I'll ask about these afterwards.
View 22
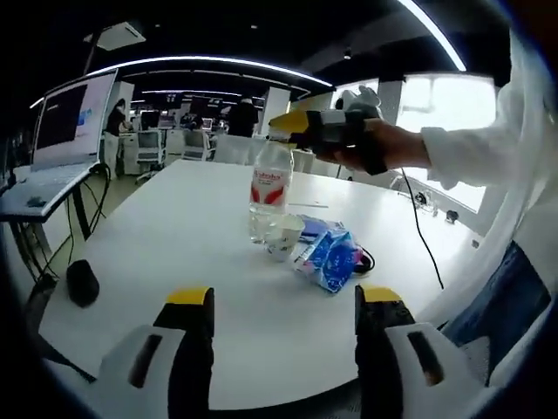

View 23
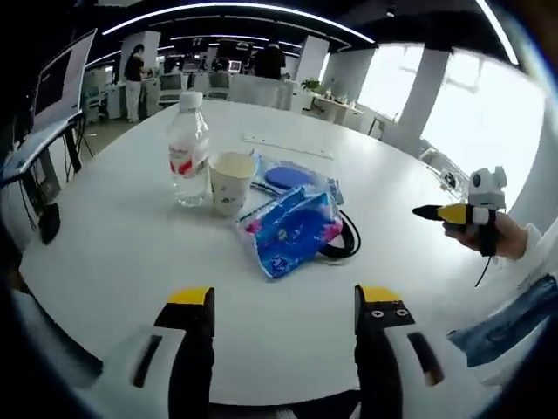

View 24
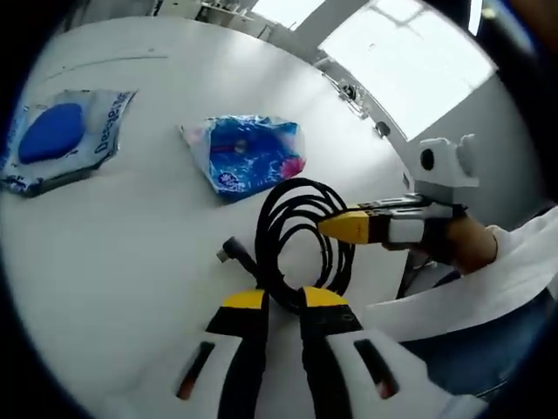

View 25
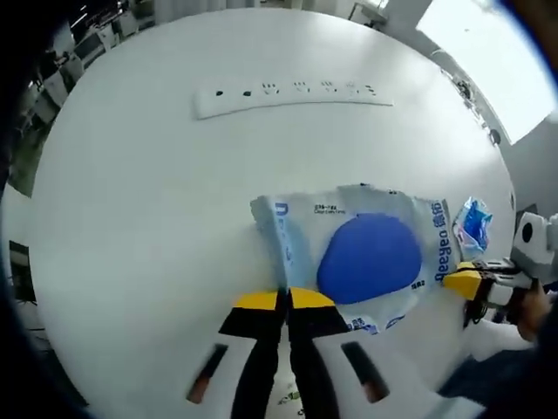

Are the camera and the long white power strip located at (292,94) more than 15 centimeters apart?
Yes
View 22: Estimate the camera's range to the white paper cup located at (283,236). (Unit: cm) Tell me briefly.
33.2 centimeters, roughly.
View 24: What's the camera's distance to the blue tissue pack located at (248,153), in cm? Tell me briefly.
18.9 centimeters, roughly.
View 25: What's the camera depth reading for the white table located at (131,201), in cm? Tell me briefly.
13.0 centimeters.
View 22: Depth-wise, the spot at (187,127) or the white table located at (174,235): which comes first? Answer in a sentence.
The white table located at (174,235) is closest.
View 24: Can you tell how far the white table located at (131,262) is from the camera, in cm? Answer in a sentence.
The depth is 8.7 centimeters.
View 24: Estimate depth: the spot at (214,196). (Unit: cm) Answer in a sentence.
That's 15.2 centimeters.
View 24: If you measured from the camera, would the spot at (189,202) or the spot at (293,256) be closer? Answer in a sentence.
The spot at (189,202) is nearer.
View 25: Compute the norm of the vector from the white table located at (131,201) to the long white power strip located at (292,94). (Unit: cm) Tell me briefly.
About 21.4 centimeters.
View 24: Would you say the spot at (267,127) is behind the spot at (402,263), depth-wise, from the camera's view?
No
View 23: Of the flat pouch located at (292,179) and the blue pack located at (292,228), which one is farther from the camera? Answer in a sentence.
The farther one is the flat pouch.
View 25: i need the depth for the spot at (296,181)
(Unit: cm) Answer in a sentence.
That's 16.2 centimeters.
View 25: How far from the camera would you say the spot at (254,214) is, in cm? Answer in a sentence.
I'd say 14.3 centimeters.
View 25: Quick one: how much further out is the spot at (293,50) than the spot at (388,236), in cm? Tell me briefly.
Estimated 9.6 centimeters.
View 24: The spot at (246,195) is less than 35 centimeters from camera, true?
Yes
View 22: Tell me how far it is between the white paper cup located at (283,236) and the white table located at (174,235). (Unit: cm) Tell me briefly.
About 24.4 centimeters, straight-line.
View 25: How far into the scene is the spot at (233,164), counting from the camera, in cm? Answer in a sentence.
The camera is 15.6 centimeters from the spot at (233,164).
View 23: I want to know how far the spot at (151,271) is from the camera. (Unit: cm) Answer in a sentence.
It's about 17.6 centimeters away.
